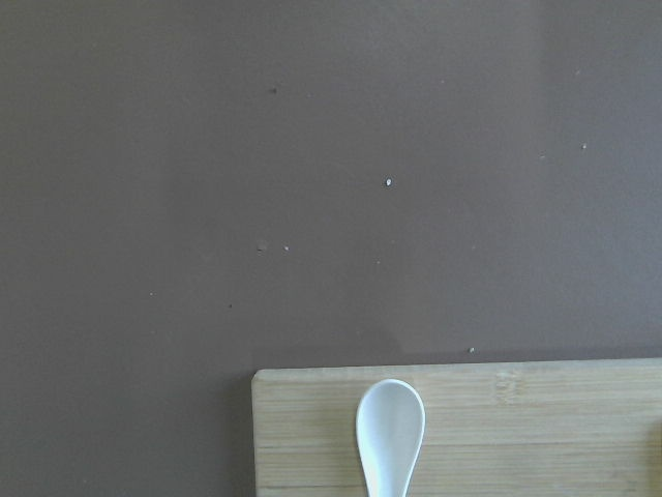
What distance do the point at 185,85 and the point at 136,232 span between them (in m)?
0.094

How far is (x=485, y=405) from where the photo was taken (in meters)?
0.266

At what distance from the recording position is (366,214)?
0.285 metres

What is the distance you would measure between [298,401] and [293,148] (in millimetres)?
147

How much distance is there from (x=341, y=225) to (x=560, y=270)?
0.427ft

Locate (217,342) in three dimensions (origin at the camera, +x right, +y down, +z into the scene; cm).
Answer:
(-7.0, 5.8, 29.2)

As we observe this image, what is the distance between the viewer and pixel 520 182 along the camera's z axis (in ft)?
0.916

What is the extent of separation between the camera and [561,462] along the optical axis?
0.264m

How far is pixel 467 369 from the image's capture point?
0.269m

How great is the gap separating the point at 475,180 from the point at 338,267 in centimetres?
9.5

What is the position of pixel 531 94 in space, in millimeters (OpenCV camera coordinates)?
(115, -88, 278)

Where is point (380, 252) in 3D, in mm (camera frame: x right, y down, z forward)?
(28, 3, 285)

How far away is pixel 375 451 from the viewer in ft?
0.850

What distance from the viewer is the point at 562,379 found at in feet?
0.865

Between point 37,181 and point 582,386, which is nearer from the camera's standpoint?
point 582,386

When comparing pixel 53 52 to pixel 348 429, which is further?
pixel 53 52

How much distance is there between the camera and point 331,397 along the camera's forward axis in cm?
27.1

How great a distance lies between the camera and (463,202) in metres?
0.281

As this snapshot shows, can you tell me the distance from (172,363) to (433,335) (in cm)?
16.0

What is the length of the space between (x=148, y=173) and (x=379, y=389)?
0.186 m
